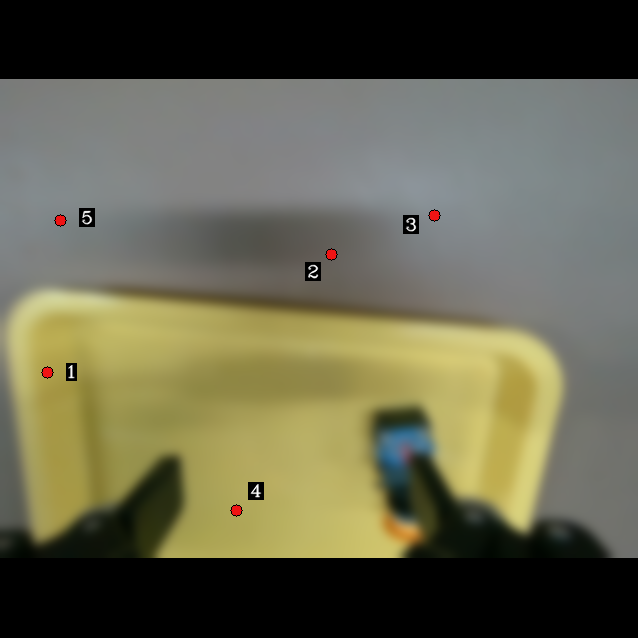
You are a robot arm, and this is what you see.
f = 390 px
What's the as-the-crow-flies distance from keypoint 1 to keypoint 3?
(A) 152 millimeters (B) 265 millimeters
B
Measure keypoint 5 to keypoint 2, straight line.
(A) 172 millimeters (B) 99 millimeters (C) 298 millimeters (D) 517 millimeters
A
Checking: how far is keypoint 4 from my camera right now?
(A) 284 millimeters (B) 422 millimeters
A
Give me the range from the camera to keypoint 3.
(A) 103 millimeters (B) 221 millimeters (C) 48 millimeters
B
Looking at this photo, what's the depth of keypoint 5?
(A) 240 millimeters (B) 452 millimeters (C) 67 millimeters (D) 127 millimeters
A
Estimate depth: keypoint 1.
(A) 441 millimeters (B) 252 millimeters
B
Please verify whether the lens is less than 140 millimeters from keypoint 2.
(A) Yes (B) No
B
